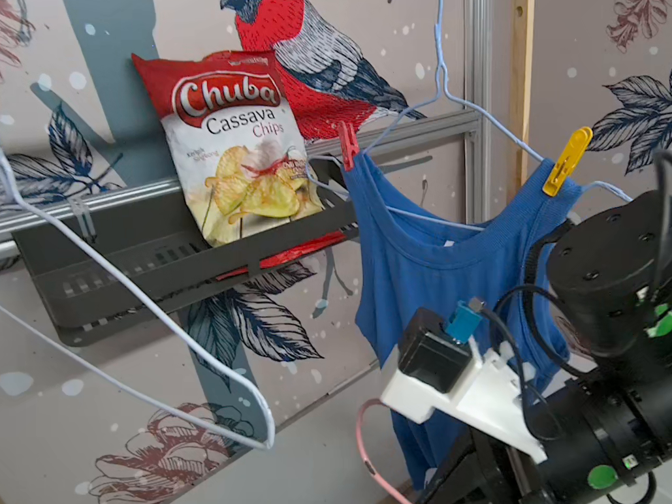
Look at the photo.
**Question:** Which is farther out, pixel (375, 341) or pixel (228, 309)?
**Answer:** Pixel (228, 309)

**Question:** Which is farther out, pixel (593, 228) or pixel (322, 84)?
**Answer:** Pixel (322, 84)

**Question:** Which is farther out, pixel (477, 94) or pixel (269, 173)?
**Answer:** Pixel (477, 94)

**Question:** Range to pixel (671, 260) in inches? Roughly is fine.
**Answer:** Approximately 7 inches

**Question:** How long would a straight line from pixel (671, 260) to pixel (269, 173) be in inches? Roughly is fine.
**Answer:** Approximately 19 inches

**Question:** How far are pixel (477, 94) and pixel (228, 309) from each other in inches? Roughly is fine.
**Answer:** Approximately 25 inches

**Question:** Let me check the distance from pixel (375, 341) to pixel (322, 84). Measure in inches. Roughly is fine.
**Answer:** Approximately 16 inches

